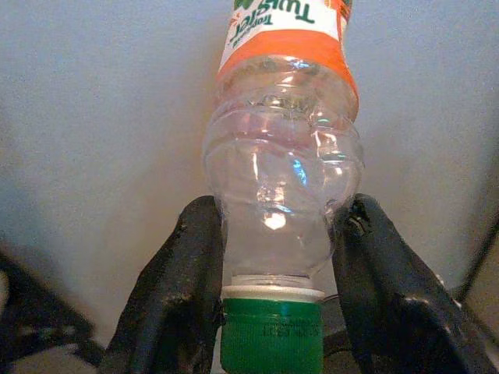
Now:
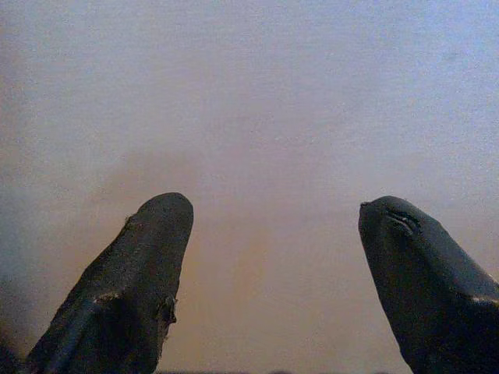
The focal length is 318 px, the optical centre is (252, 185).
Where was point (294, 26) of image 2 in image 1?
[161, 16]
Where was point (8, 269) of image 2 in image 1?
[36, 231]
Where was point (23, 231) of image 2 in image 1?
[37, 199]
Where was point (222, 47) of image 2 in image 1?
[122, 41]
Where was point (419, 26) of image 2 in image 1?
out of view
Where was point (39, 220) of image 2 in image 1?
[45, 188]
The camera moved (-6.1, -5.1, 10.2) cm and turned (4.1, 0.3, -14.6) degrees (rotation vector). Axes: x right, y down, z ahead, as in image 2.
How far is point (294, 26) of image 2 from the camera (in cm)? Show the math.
Same point in image 1: (161, 16)
Lens distortion: small
With the camera's turn undone = (161, 16) rotated by (-4.1, -0.3, 14.6) degrees = (204, 27)
Disparity in x = 204 − 294 = -90 px
Pixels from centre = 204 − 252 = -48 px
Depth = (focal length × move right − pixels from centre × move ahead) / disparity = (318 × (-6.1) − (-48) × 10.2) / (-90) = (-1939.8 − (-489.6)) / (-90) = -1450.2 / (-90) = 16.1 cm
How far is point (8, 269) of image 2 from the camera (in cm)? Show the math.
Same point in image 1: (36, 231)
Lens distortion: small
With the camera's turn undone = (36, 231) rotated by (-4.1, -0.3, 14.6) degrees = (25, 197)
Disparity in y = 197 − 269 = -72 px
Pixels from centre = 197 − 185 = 12 px
Depth = (focal length × move down − pixels from centre × move ahead) / disparity = (318 × (-5.1) − 12 × 10.2) / (-72) = (-1621.8 − 122.4) / (-72) = -1744.2 / (-72) = 24.2 cm
